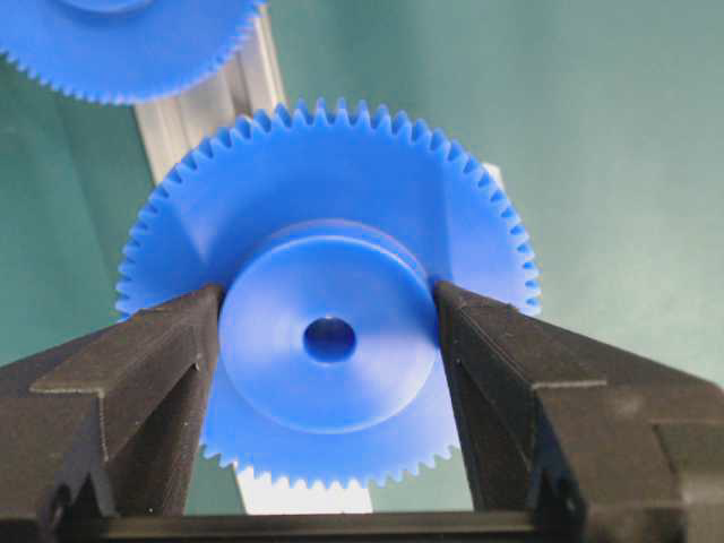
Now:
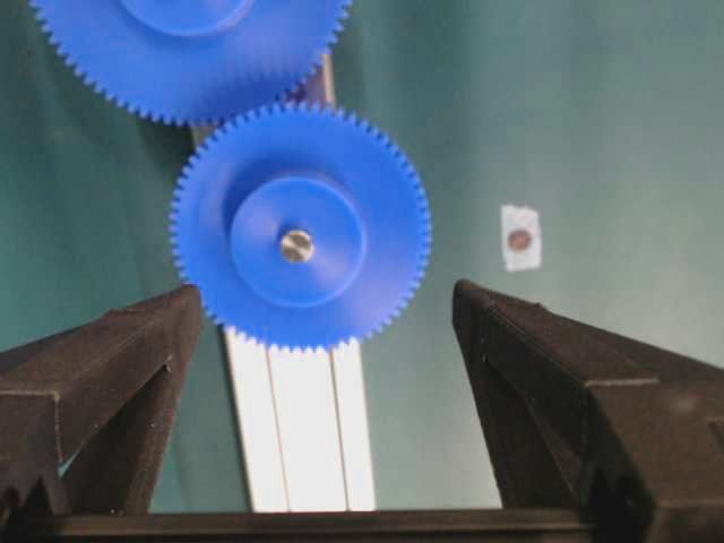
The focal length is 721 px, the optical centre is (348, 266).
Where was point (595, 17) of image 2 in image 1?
out of view
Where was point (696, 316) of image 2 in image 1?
[675, 262]
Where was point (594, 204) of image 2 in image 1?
[556, 153]
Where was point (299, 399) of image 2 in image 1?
hidden
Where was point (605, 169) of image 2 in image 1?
[564, 116]
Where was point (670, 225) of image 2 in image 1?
[637, 169]
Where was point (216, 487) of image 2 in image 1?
[204, 474]
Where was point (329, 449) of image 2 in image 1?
hidden
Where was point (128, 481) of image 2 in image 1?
on the gripper
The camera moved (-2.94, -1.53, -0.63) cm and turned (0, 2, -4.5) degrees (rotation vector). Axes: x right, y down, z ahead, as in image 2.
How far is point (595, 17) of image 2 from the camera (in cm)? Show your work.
Match in image 1: out of view, so can't triangulate
Estimated depth ≈ 32.0 cm
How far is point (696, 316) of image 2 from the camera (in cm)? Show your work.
Match in image 1: (675, 262)
Lens distortion: small
Corrected for the turn = (675, 262) rotated by (0, -2, 4.5) degrees = (644, 286)
Disparity in x = 644 - 696 = -52 px
Pixels from centre = 644 - 348 = 296 px
Depth = (focal length * move right - pixels from centre * move ahead) / disparity = (721 * (-2.94) - 296 * (-0.63)) / (-52) = (-2119.74 - (-186.48)) / (-52) = -1933.26 / (-52) = 37.2 cm
